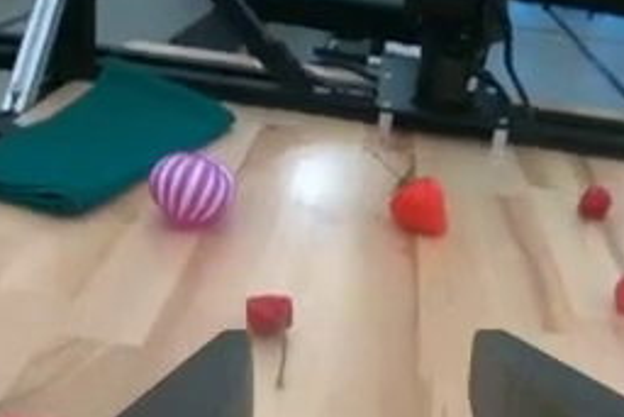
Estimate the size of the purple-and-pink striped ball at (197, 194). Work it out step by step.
Real size: about 5.2 cm
Endpoints: (162, 159), (219, 216)
Size in pixels = sqrt((219 - 162)^2 + (216 - 159)^2) = 81 px
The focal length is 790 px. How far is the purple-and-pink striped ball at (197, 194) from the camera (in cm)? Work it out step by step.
Distance from the camera = focal length * real size / size in pixels = 790 * 5.2 / 81 = 50.7 cm
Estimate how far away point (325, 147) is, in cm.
67.6
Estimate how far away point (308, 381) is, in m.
0.377
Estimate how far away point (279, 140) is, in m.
0.677
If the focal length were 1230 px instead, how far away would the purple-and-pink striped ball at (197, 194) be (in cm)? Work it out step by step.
Distance from the camera = focal length * real size / size in pixels = 1230 * 5.2 / 81 = 79.0 cm
